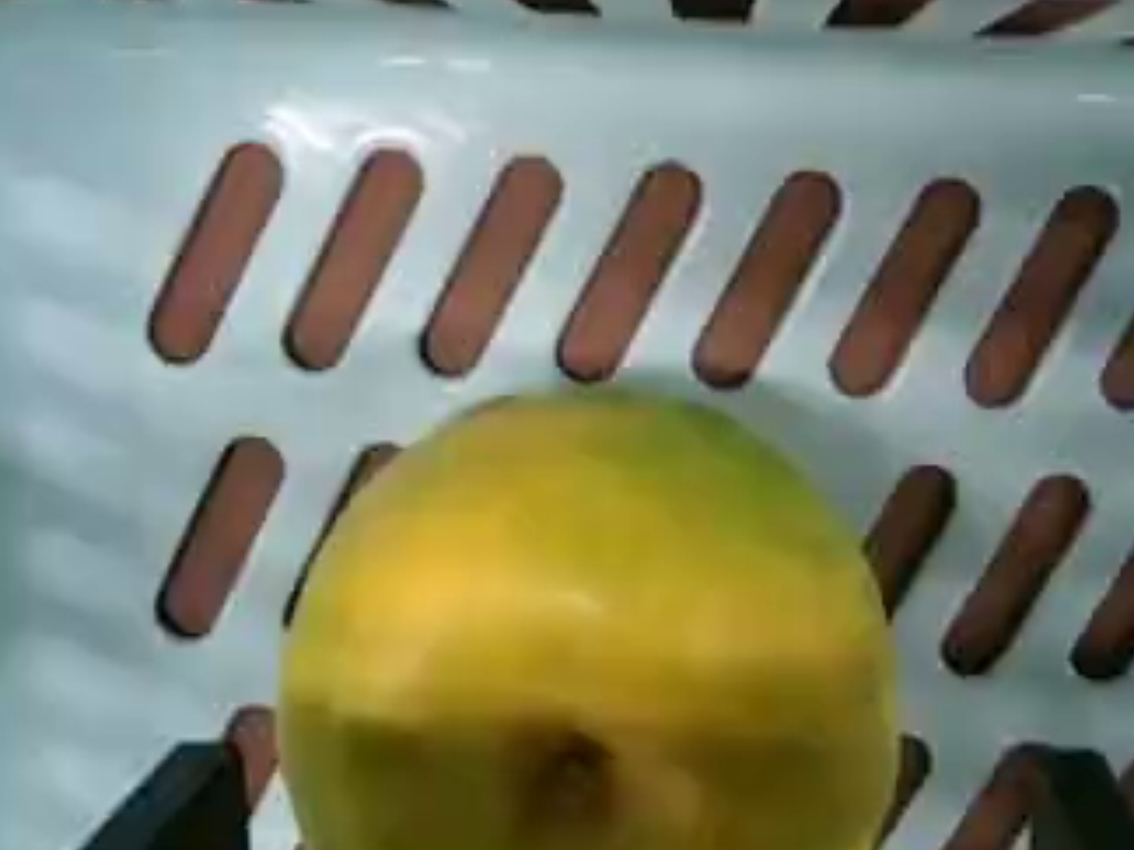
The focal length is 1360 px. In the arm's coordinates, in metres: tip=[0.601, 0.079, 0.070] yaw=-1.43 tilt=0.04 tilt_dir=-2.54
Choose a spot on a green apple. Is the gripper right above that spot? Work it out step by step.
Green apple: pixel (589, 704)
Going straight down, the gripper lands at: (649, 759)
Gap right in the image ≈ -0.007 m
Gap up in the image ≈ 0.007 m
Image right, in the arm's axes = (cos(yaw), sin(yaw)) = (cos(-1.43), sin(-1.43)) = (0.140, -0.990)
Image up, in the arm's axes = (-sin(yaw), cos(yaw)) = (0.990, 0.140)
Move = gap right * image right + gap up * image up = -0.007 * (0.140, -0.990) + 0.007 * (0.990, 0.140) = (0.006, 0.008) m
Target = tip + move = (0.601, 0.079) + (0.006, 0.008) = (0.607, 0.087) m
Length of the move = sqrt(0.006^2 + 0.008^2) = 0.010 m
Lined up (within 0.02 m)? 0.010 < 0.02, so yes
